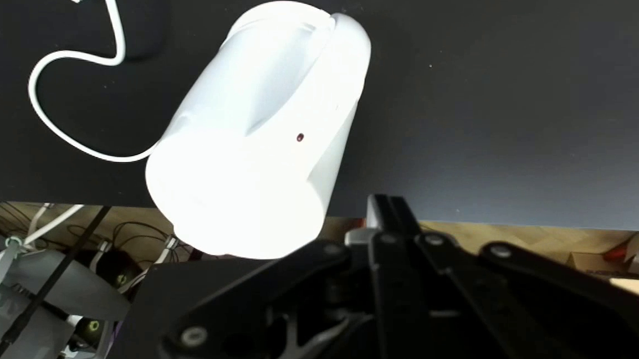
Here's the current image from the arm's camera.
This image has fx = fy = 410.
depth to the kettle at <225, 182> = 24 cm.
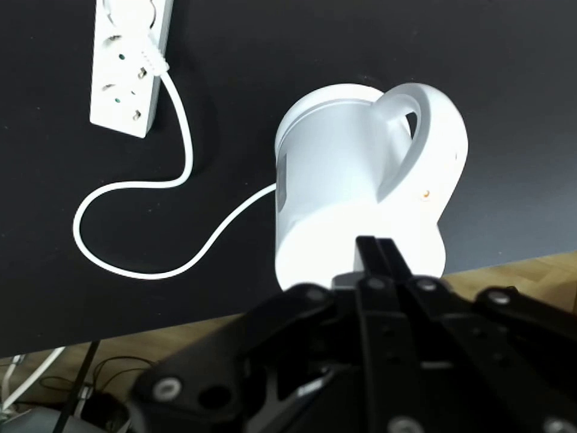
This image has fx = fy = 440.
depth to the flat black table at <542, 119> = 43 cm.
